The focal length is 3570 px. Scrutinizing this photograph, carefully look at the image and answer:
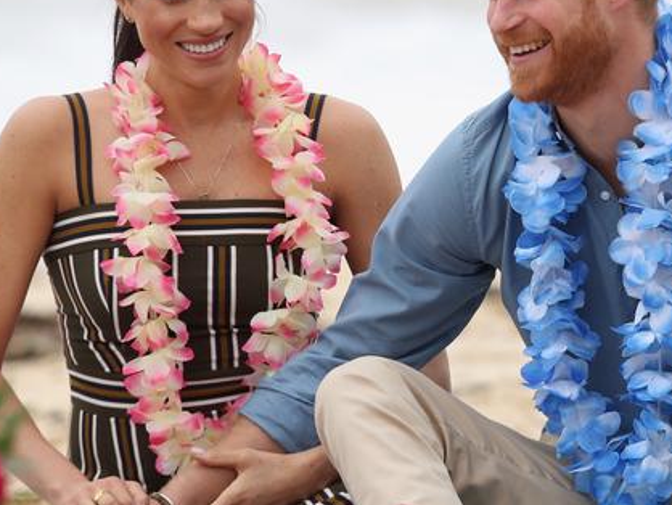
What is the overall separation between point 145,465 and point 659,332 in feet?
5.23

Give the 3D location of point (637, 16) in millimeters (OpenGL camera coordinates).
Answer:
(607, 474, -7173)

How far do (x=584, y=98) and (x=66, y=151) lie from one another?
1.38 meters

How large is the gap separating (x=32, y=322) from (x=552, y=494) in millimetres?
13957

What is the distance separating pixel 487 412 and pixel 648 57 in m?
9.49

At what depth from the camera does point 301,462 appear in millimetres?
7496

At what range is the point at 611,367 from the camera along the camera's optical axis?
7309 millimetres

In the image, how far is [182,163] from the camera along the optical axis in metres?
8.06

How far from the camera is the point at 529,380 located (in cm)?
721

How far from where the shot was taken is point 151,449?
790 centimetres

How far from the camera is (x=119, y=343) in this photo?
796cm

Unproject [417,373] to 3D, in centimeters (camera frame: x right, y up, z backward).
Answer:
(16, -25, -723)

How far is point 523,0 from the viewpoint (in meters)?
7.11

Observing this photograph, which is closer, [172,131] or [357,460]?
[357,460]

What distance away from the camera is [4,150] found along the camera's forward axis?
7.89 metres

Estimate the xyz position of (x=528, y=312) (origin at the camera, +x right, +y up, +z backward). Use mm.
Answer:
(389, -122, -7214)

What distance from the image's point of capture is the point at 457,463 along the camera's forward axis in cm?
710

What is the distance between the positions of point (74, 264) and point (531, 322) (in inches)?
48.5

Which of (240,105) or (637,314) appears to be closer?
(637,314)

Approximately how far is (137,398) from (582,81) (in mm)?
1422
